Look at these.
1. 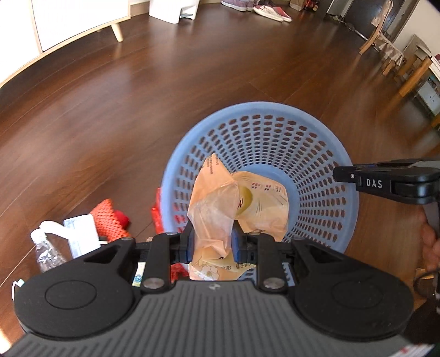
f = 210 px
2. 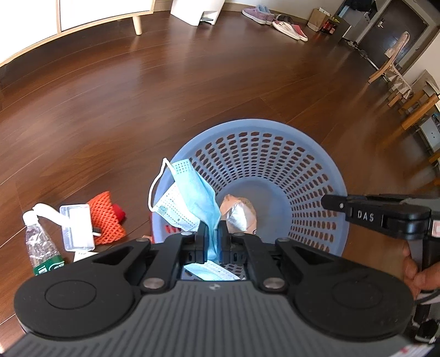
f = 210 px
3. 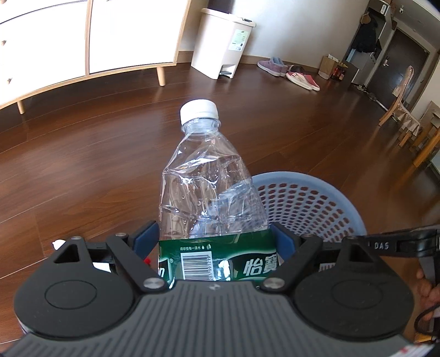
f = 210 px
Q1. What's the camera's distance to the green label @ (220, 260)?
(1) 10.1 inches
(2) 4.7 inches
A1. 2

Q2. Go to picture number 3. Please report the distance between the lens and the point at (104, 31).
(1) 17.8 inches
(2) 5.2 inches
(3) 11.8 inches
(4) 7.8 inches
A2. 1

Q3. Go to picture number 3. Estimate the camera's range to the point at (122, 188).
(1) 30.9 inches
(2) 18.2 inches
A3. 2

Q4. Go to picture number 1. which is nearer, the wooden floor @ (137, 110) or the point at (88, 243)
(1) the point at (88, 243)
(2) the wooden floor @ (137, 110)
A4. 1

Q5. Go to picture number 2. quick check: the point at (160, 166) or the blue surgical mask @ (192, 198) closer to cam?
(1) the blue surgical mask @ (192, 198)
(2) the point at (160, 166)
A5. 1

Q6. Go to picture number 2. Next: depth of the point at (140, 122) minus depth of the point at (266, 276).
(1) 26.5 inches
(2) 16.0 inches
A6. 2

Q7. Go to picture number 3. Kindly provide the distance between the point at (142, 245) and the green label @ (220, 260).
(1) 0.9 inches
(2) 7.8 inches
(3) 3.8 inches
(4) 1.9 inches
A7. 4

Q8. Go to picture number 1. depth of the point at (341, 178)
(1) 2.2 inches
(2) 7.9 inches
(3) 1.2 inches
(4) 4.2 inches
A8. 2

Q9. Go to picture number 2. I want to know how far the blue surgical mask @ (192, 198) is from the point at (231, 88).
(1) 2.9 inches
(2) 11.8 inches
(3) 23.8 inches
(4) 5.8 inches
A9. 3

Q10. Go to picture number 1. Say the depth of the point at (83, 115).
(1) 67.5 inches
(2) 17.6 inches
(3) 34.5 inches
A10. 2

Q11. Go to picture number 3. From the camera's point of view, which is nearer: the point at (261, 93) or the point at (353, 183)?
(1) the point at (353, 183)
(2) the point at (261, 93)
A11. 1

